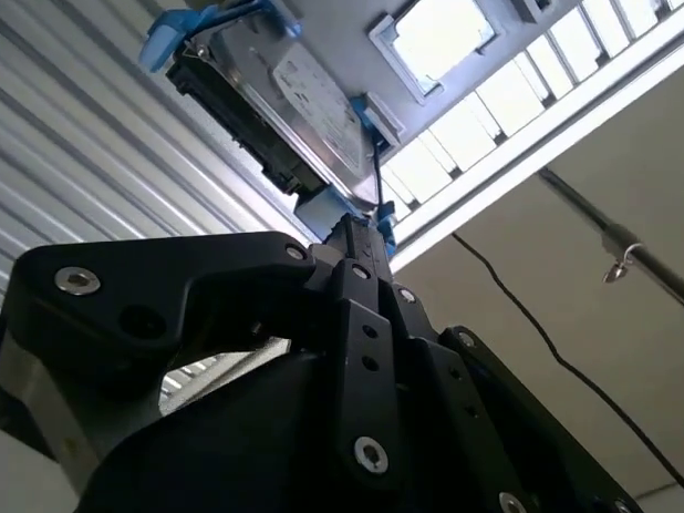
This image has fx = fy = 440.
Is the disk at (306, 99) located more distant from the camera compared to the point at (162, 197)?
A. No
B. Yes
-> A.
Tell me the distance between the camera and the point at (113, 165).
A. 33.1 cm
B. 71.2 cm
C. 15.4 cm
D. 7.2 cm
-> A.
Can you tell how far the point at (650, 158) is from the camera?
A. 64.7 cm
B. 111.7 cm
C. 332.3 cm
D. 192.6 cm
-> B.
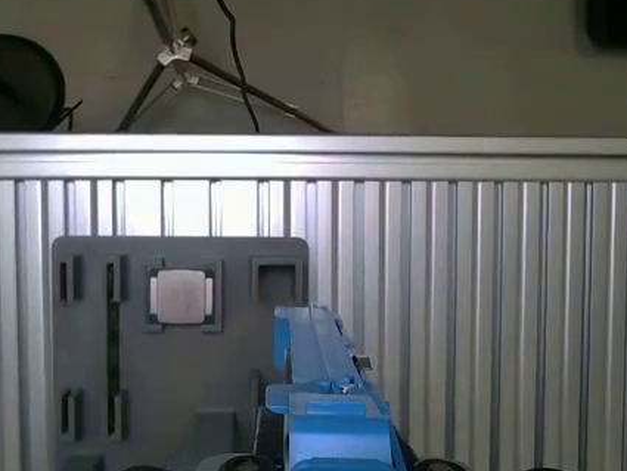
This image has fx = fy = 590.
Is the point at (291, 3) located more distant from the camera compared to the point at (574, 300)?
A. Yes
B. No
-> A.
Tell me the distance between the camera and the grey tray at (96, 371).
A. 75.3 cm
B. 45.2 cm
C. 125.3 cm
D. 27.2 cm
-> B.
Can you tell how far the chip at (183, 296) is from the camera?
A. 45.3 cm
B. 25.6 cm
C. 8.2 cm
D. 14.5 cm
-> A.
